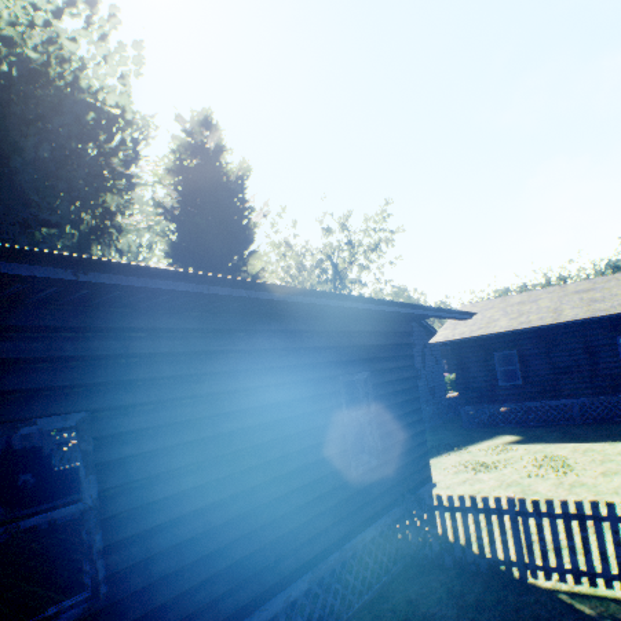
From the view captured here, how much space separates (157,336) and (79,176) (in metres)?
16.7

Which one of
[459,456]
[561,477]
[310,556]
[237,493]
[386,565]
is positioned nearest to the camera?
[237,493]

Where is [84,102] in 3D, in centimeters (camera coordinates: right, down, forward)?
(-764, -698, 1570)

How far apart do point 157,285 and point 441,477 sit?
12.5 m

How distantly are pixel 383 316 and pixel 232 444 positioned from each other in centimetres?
381

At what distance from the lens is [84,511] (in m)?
3.63

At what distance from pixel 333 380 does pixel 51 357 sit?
4143mm

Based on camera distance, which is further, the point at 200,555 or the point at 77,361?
the point at 200,555

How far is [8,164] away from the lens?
17136 mm

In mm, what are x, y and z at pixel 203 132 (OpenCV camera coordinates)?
(-4644, -7630, 19871)

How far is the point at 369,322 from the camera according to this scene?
821cm

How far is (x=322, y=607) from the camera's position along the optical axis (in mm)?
6568

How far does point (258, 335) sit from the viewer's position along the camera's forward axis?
5.71m

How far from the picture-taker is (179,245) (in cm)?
1775

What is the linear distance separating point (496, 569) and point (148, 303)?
6.66m

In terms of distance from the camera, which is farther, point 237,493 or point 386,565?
point 386,565

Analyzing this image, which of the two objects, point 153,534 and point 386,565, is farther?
point 386,565

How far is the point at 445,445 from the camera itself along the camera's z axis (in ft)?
59.0

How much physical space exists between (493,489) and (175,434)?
9890 mm

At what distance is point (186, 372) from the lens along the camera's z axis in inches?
185

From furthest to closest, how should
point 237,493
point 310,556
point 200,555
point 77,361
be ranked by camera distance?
point 310,556 > point 237,493 > point 200,555 > point 77,361

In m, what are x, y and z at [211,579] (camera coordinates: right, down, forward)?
(-1.02, 2.78, 4.38)

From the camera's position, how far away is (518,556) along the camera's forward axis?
6.54 metres
